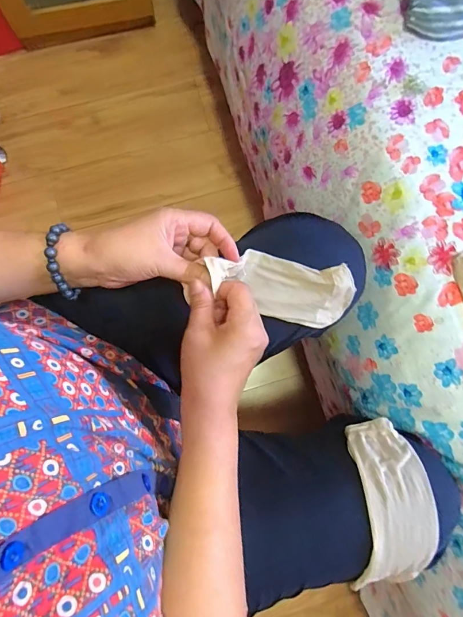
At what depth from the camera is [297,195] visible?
1.852ft

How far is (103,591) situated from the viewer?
20.8cm

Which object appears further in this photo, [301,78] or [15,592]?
[301,78]

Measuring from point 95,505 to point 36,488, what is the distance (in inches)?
1.62

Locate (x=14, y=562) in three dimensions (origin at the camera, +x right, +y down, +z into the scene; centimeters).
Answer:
(-11.3, 13.2, 18.7)

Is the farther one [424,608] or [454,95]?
[424,608]

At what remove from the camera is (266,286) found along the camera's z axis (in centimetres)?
39.0

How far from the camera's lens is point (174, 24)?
3.105 feet

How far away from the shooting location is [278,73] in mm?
546

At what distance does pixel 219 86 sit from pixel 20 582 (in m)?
1.034

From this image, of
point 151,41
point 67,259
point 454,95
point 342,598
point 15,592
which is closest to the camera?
point 15,592

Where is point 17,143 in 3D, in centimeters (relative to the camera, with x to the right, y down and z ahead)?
(-55.3, -42.5, 92.4)

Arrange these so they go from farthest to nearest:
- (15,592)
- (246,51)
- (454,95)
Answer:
(246,51) → (454,95) → (15,592)

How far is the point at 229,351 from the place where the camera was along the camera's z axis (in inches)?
11.69

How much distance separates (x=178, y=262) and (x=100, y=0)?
899mm

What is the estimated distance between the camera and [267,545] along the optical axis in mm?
407

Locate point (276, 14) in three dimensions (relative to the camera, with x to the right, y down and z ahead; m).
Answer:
(0.063, -0.422, 0.527)

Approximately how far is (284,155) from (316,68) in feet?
0.388

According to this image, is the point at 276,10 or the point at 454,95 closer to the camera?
the point at 454,95

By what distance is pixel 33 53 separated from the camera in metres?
0.930

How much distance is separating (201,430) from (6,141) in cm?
99.1

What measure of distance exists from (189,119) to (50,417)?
0.909 m

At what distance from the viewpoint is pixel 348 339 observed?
531 mm
